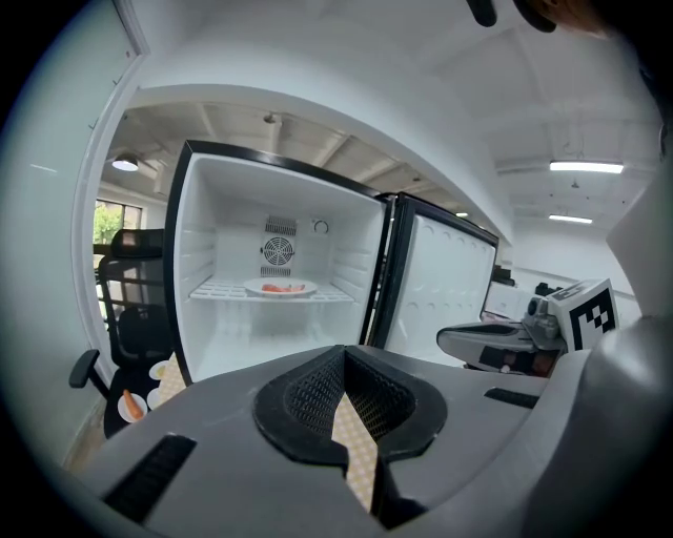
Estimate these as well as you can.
Compute the depth of the spot at x=274, y=139 in camera coordinates. In cm, please. 245.3
The spot at x=242, y=157 and the spot at x=198, y=245: which is further from the camera? spot at x=198, y=245
how far away is the spot at x=265, y=194 from the spot at x=198, y=245
In cm, please. 18.8
distance from camera to the spot at x=221, y=248 in cm? 37.3
